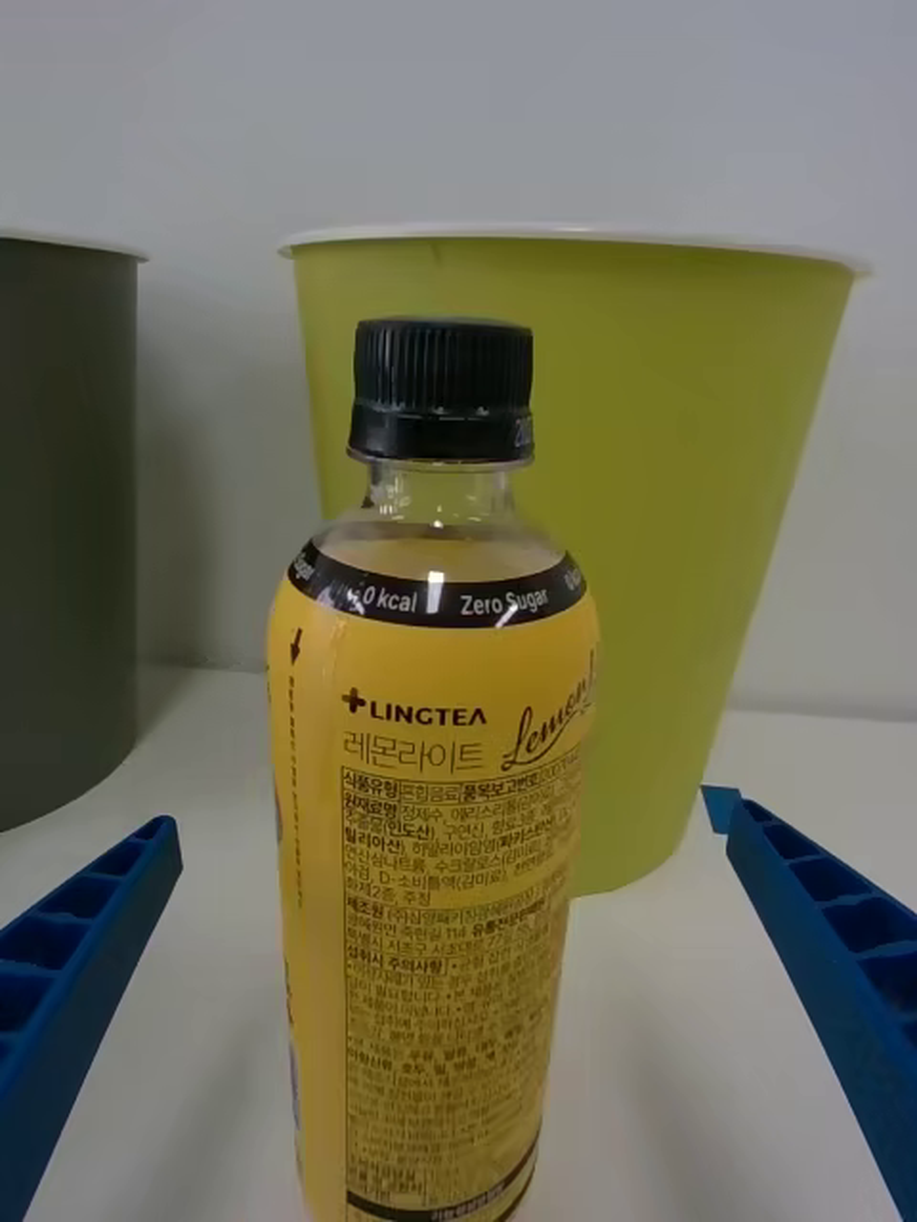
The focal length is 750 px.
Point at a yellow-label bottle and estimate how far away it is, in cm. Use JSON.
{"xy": [434, 690], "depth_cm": 11.3}
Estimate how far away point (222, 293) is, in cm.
37.3
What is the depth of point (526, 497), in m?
0.217
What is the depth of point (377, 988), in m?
0.136
